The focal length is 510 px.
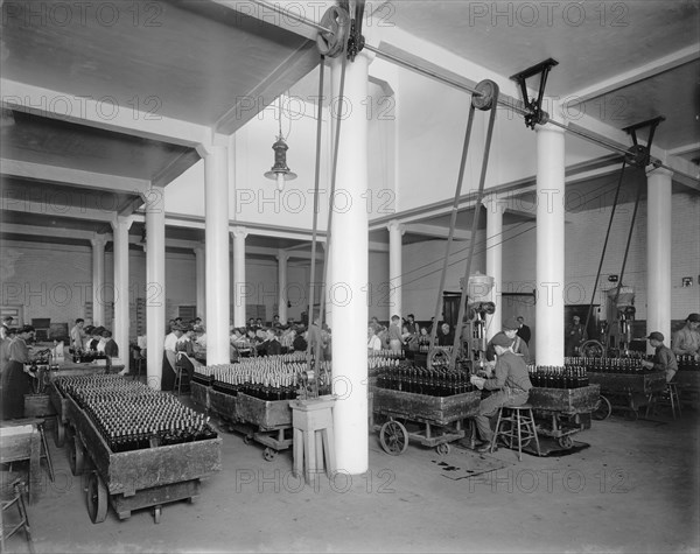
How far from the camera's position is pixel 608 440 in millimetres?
7055

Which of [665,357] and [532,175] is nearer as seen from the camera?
[665,357]

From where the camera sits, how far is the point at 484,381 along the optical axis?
6.43 metres

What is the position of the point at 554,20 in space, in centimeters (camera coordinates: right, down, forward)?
(260, -326, 648)

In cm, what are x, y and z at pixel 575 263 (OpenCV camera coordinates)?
(698, -43, 1580)

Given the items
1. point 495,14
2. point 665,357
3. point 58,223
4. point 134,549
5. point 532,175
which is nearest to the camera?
point 134,549

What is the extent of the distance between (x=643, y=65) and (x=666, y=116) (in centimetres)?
209

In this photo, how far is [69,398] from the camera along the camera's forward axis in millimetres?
6172

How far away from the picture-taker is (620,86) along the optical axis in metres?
8.02

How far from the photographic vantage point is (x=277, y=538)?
412 cm

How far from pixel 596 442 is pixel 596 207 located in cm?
1014

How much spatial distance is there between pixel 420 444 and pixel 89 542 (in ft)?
13.1

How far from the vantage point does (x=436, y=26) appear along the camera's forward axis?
21.5 feet

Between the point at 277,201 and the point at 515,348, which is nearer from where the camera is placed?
the point at 515,348

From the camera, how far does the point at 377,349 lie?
36.7 feet

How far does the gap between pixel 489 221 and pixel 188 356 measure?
827cm

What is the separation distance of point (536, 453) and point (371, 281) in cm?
1775

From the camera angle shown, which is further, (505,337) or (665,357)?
(665,357)

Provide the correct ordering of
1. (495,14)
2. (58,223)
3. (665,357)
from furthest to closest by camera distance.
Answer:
(58,223)
(665,357)
(495,14)

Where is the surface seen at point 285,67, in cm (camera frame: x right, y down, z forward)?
(-91, -295, 718)

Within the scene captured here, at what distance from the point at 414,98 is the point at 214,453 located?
12.9m

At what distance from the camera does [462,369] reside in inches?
320

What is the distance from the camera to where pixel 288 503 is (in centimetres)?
484
